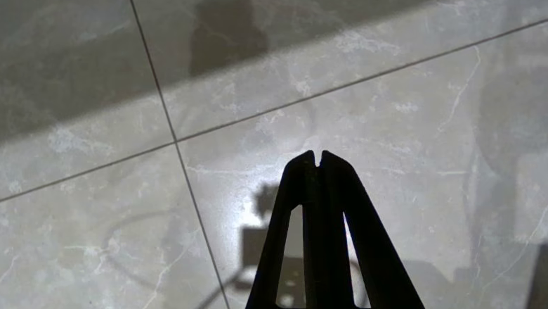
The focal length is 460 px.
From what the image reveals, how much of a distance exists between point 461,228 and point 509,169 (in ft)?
0.351

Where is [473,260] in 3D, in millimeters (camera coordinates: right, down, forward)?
(275, 147, 619)

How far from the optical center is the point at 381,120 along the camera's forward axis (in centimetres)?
65.4

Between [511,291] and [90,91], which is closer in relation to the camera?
[511,291]

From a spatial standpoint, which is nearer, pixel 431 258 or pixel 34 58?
pixel 431 258

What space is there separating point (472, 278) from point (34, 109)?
0.662 m

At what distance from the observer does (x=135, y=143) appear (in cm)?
65.5

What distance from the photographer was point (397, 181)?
2.096ft

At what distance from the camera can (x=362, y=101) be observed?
0.659m

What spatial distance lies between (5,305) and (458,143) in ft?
2.205

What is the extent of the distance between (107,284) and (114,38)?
1.149 feet

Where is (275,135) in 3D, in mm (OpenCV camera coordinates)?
(1, -25, 653)

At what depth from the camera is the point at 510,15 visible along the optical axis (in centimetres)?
67.4

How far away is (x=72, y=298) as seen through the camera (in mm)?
623

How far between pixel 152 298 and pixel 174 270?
0.049 meters

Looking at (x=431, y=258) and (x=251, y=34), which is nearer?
(x=431, y=258)

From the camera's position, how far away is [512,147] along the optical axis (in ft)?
2.109

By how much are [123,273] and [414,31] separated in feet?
1.757

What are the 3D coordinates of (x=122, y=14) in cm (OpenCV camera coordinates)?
(-22.0, -20.2, 68.6)

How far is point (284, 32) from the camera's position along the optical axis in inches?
26.69

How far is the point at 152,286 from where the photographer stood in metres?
0.622
